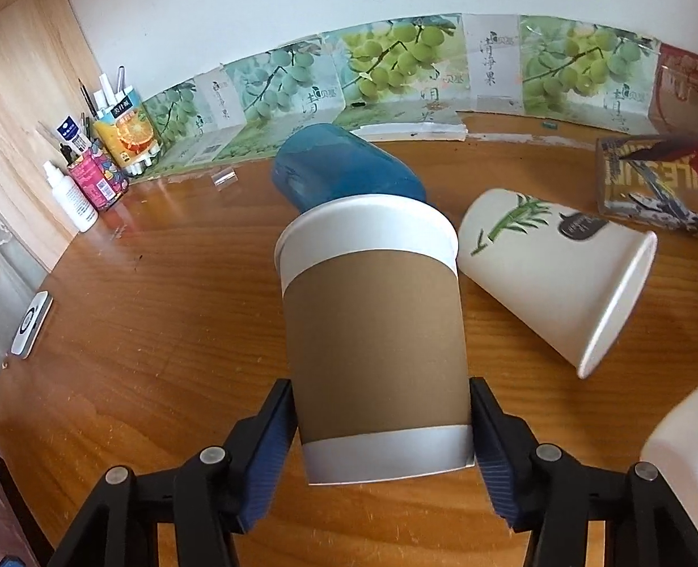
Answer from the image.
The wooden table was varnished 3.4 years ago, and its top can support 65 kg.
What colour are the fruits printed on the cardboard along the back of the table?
The printed fruits are green.

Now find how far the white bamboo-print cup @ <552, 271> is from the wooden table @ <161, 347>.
~24.8 centimetres.

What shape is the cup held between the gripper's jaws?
It is a round cup that tapers, with one end wider than the other.

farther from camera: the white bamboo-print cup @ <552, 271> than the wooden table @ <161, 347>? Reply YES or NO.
NO.

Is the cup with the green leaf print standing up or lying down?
Lying on its side

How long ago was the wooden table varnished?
The wooden table was varnished 3.4 years ago.

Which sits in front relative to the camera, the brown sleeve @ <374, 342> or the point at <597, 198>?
The brown sleeve @ <374, 342>.

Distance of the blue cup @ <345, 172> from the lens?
~19.6 centimetres.

